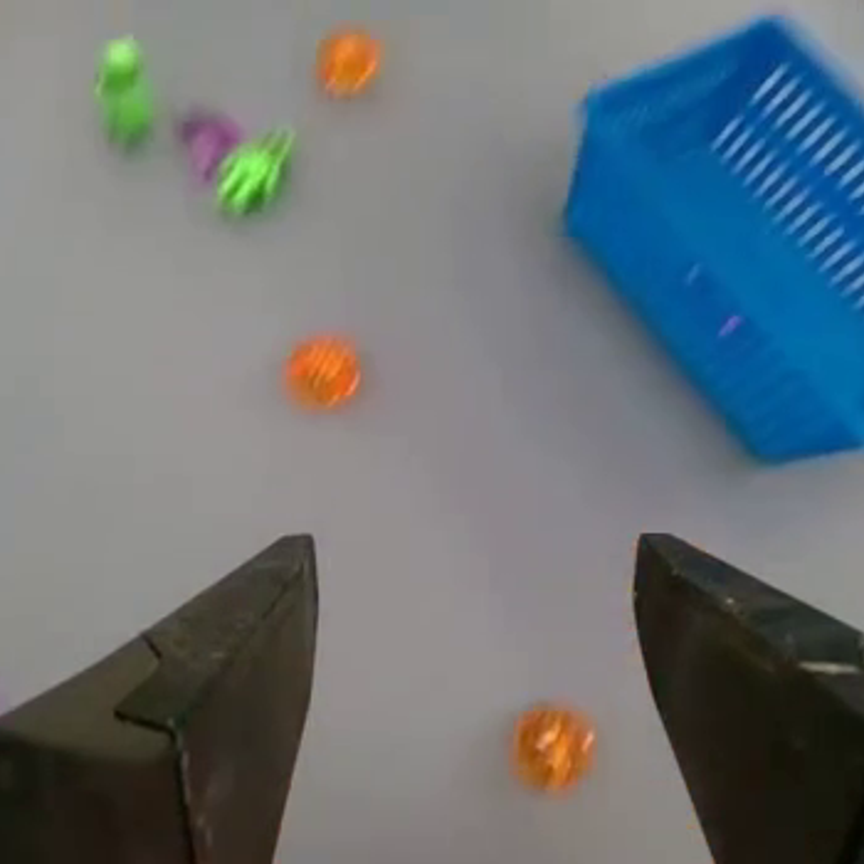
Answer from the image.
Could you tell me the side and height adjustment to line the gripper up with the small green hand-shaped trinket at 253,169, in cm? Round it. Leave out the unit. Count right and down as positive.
[-7, -5]
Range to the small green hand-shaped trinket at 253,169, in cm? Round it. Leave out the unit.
29
